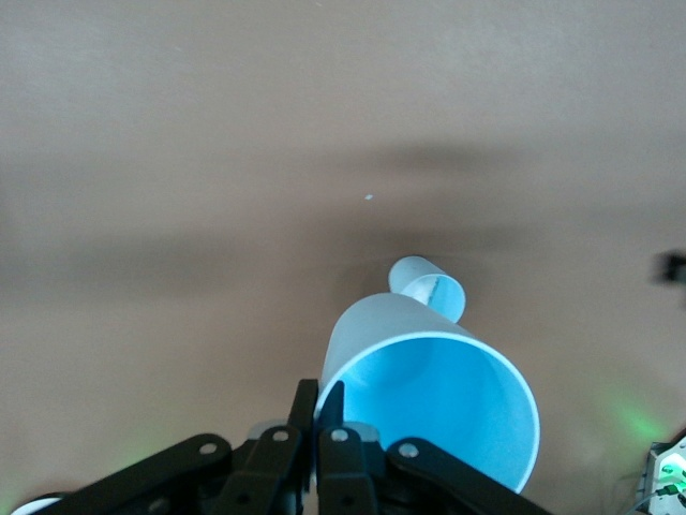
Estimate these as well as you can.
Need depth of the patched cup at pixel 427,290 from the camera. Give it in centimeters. Approx. 49.4cm.
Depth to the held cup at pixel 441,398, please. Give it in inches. Approx. 7.6in.
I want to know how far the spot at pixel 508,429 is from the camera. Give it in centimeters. Approx. 15.1cm.
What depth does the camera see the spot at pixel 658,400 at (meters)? Approx. 0.671m.
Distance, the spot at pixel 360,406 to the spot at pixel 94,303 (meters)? Approx. 0.415m.
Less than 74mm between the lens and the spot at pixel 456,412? No.
